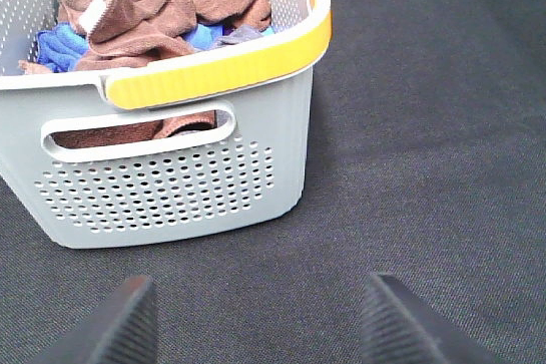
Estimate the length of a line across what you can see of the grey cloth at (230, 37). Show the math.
Real size ~ 4.8 cm
Edges: (214, 42), (257, 29)
Apparent size = sqrt((257 - 214)**2 + (42 - 29)**2) = 45 px
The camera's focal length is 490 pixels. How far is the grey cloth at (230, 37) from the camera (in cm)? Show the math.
Depth = focal length * real size / apparent size = 490 * 4.8 / 45 = 52.3 cm
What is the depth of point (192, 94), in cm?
28.4
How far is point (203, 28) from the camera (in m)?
0.52
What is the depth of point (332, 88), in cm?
54.2
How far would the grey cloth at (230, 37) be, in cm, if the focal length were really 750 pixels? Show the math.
Depth = focal length * real size / apparent size = 750 * 4.8 / 45 = 80.0 cm
